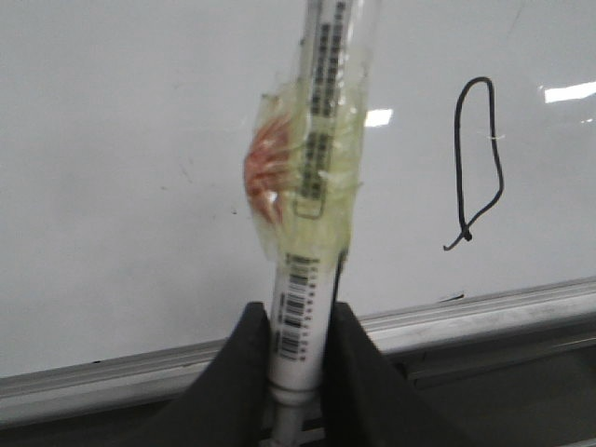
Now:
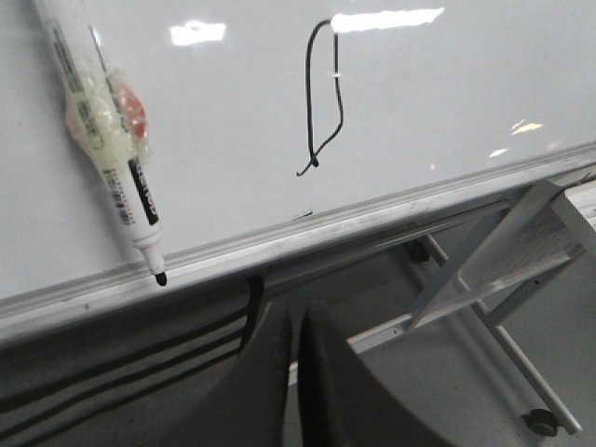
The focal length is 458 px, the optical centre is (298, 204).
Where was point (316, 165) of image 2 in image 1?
[468, 238]
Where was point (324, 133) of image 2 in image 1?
[479, 202]
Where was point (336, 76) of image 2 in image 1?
[493, 138]
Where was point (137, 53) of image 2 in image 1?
hidden
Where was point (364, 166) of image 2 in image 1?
[533, 242]
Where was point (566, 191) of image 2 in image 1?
out of view
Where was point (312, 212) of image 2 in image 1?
[463, 295]
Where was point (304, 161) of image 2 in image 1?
[453, 233]
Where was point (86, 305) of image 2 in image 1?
hidden
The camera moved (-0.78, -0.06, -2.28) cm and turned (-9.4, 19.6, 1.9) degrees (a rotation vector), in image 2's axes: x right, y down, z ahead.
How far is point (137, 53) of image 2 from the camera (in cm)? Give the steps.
In image 1: hidden, so can't triangulate
Depth ~ 19.5 cm
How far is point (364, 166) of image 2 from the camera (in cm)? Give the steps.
In image 1: (533, 242)
Lens distortion: small
Corrected for the turn = (533, 242) rotated by (9.4, -19.6, -1.9) degrees = (359, 161)
Parallax in x = 359 - 364 = -5 px, too small to triangulate
Depth ~ 27.4 cm
